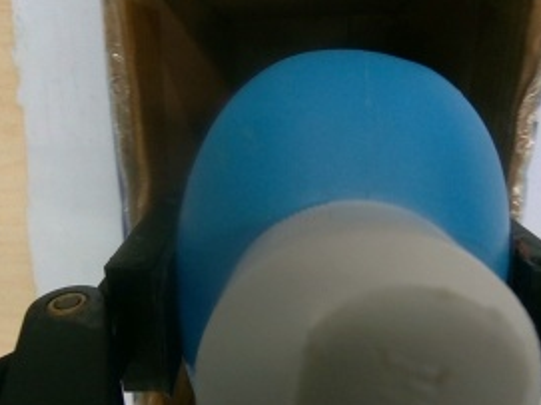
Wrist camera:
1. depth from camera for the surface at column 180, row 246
0.081m
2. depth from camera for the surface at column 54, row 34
0.273m
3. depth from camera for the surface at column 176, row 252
0.082m
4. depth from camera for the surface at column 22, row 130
0.296m
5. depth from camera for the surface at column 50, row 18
0.271m
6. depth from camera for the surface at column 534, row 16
0.095m
